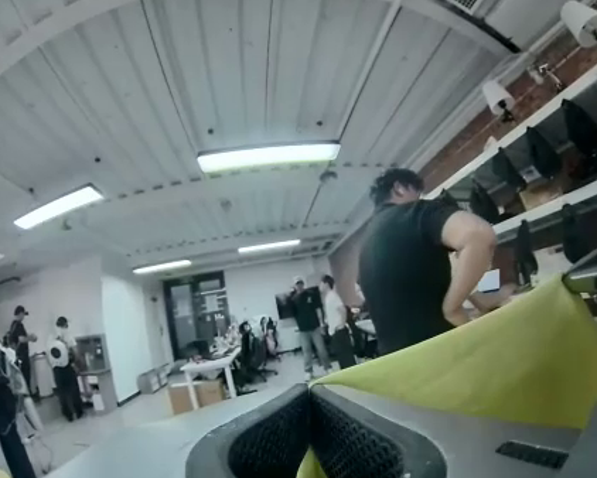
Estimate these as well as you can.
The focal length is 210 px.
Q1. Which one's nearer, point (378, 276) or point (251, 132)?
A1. point (378, 276)

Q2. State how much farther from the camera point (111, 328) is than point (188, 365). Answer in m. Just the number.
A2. 0.76

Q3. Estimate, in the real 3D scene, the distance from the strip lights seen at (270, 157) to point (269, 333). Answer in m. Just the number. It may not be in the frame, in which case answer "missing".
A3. 3.26

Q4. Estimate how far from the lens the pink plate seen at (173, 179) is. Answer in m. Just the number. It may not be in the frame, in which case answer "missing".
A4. missing

